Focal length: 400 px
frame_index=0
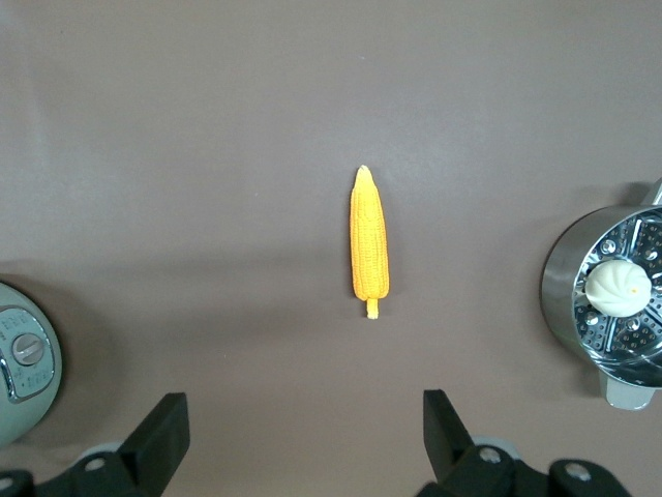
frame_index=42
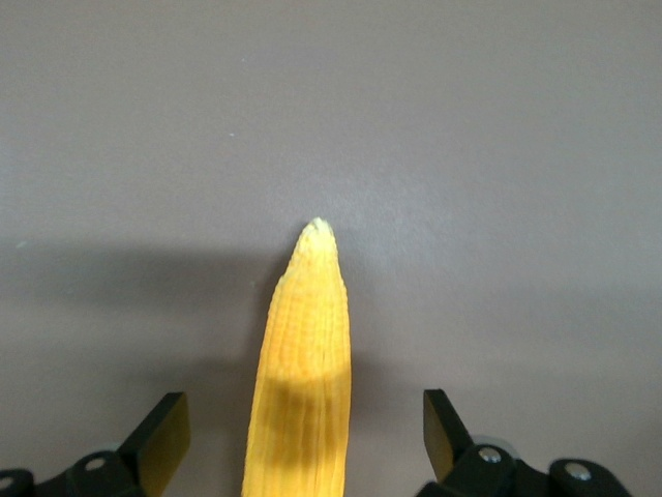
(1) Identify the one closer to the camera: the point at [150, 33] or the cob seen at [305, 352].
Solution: the cob seen at [305, 352]
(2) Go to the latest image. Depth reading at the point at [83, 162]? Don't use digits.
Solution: two hundred two millimetres
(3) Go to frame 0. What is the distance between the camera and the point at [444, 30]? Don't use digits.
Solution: five hundred twenty-eight millimetres
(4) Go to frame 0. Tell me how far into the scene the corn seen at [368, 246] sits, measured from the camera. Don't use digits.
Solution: five hundred twenty-nine millimetres
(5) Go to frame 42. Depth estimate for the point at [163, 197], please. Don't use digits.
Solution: two hundred six millimetres
